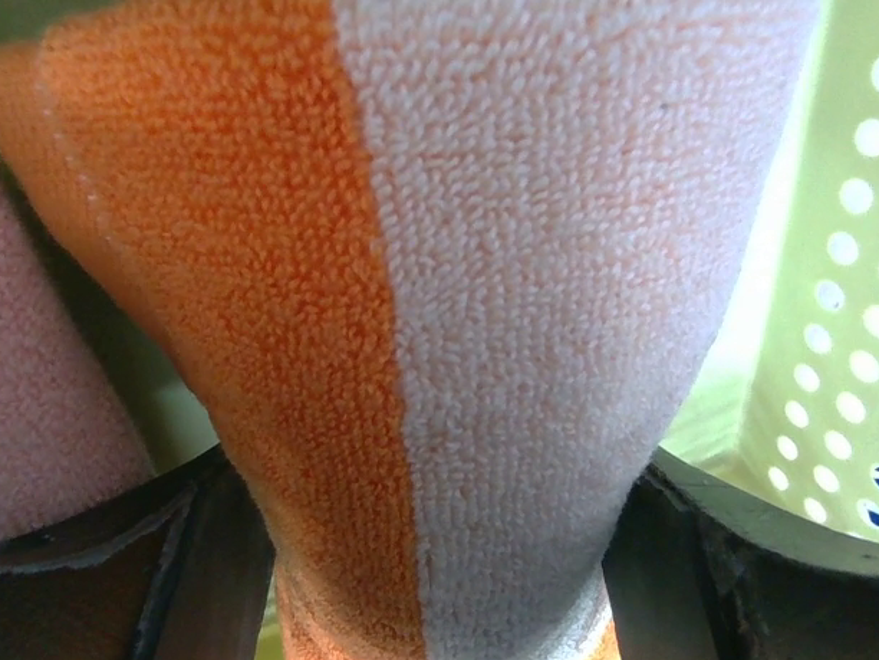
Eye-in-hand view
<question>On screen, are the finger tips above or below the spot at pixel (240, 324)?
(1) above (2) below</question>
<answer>2</answer>
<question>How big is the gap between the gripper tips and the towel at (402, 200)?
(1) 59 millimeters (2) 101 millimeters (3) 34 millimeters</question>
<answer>2</answer>
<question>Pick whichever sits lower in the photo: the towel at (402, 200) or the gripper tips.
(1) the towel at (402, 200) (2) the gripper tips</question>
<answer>2</answer>
